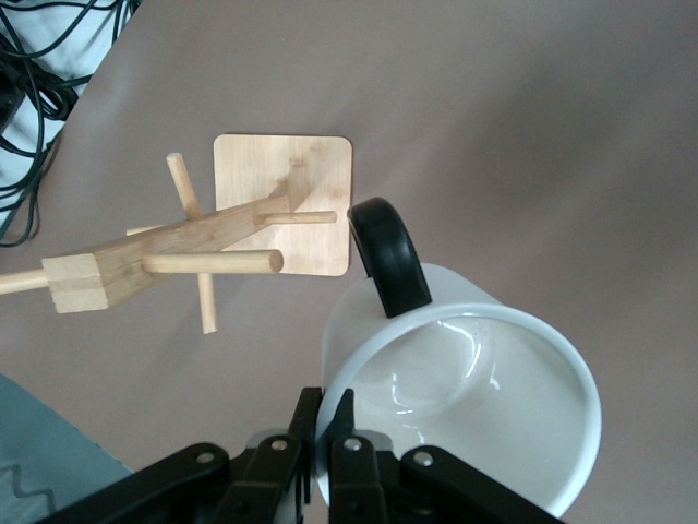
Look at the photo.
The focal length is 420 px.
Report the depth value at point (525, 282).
It's roughly 49.8 centimeters from the lens.
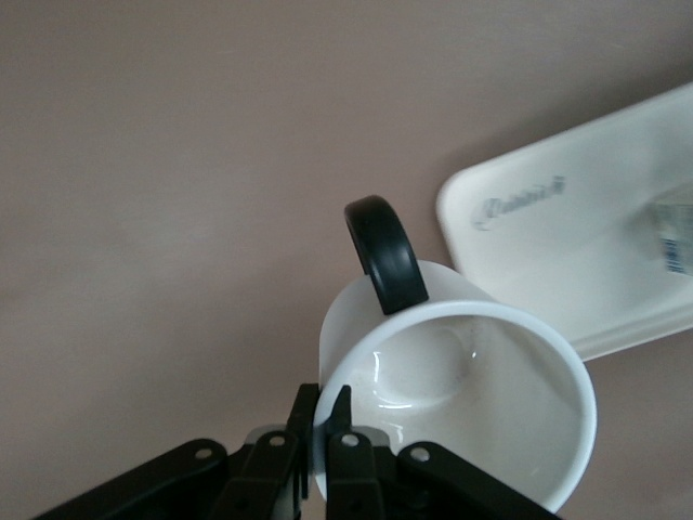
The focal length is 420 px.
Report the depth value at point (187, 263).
It's roughly 41.9 centimeters from the lens.
